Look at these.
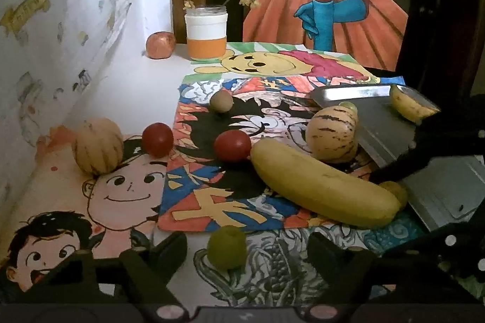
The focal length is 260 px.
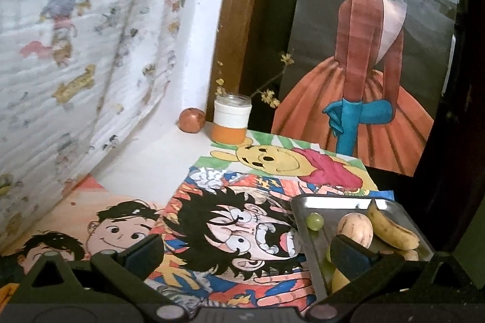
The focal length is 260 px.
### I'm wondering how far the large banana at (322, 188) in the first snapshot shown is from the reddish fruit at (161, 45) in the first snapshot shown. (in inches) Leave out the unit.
18.3

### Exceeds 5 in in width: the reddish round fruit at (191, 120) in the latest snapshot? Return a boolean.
False

